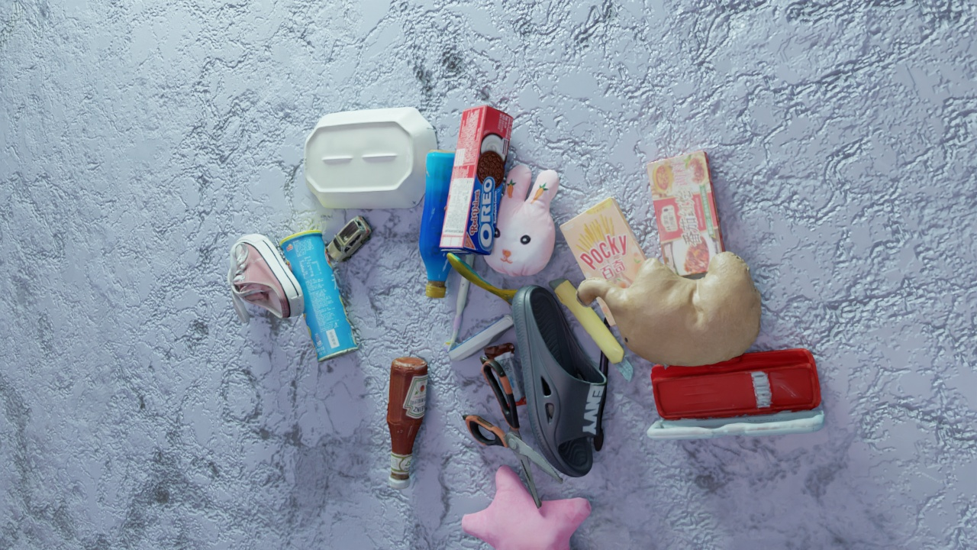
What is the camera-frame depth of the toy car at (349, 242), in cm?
115.0
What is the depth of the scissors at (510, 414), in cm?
99.3
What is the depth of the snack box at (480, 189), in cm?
99.4
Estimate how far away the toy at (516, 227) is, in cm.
99.6
